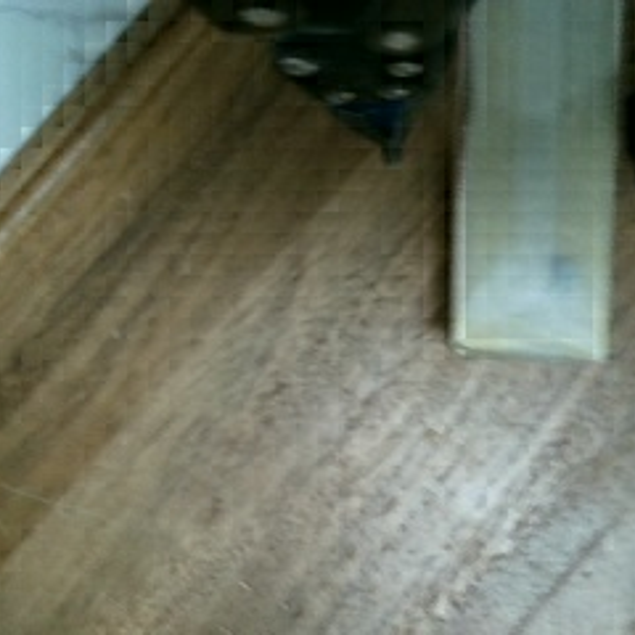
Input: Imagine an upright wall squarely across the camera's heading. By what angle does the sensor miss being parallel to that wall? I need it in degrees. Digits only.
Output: 83
